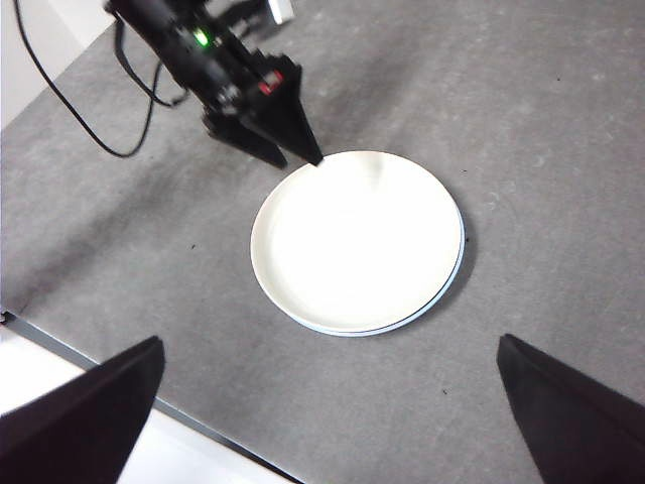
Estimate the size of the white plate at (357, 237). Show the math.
Real span: about 19.8 cm
Edges: (287, 313), (428, 172)
Span in pixels = sqrt((428 - 287)^2 + (313 - 172)^2) = 199 px
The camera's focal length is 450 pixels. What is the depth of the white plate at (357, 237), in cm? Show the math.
Depth = focal length * real span / span in pixels = 450 * 19.8 / 199 = 44.8 cm
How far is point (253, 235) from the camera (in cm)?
47.4
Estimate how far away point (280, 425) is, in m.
0.39
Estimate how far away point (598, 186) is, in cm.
44.0
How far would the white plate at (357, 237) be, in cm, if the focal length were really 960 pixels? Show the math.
Depth = focal length * real span / span in pixels = 960 * 19.8 / 199 = 95.5 cm
